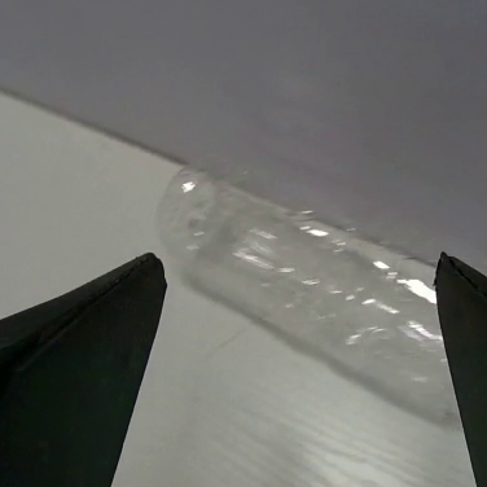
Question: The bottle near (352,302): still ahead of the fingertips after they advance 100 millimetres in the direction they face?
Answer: nope

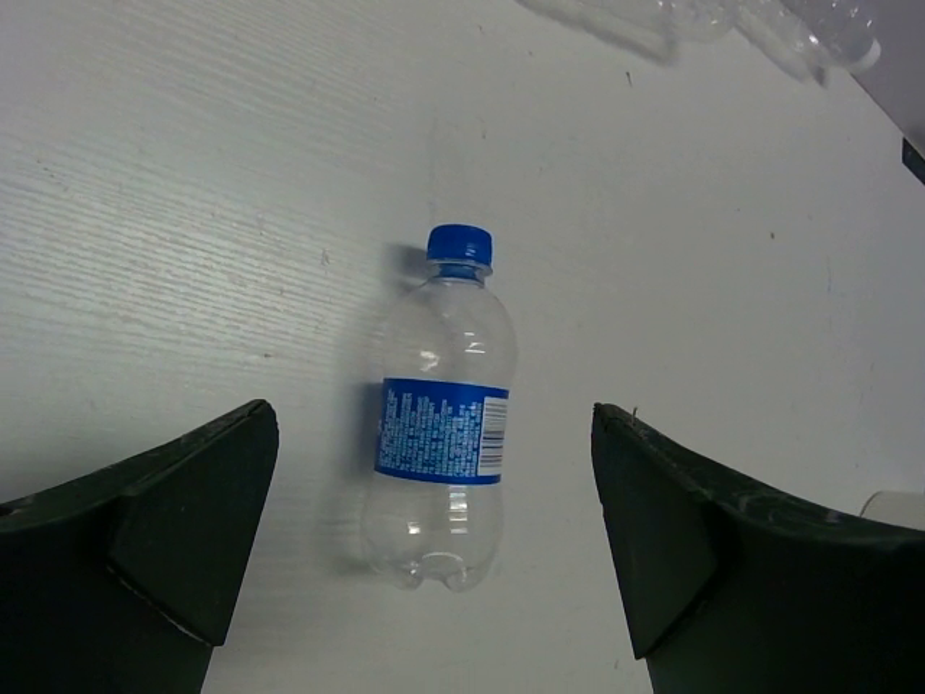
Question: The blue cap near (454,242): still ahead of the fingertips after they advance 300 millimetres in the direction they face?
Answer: nope

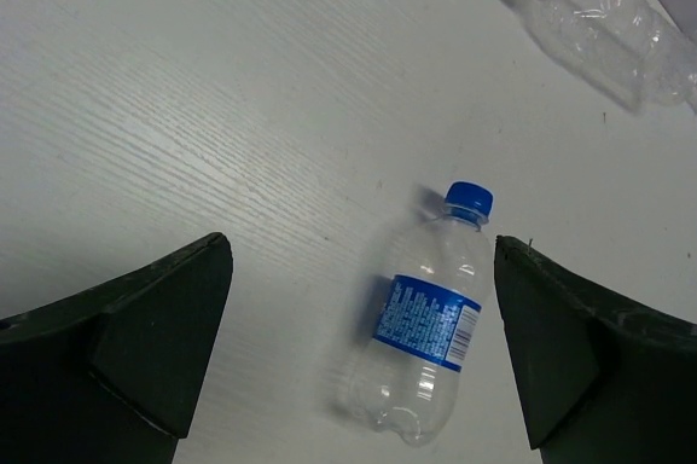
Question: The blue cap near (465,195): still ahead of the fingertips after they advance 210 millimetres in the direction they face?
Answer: nope

